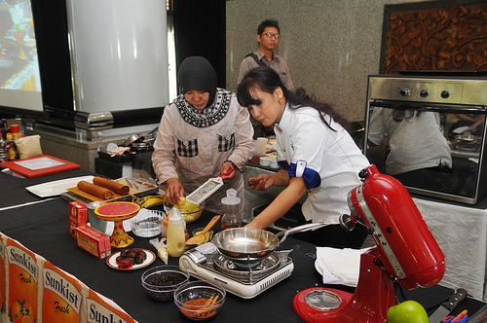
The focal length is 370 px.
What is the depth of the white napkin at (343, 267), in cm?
128.7
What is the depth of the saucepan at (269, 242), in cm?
126.0
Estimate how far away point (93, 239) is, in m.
1.435
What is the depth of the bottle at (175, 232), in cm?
141.8
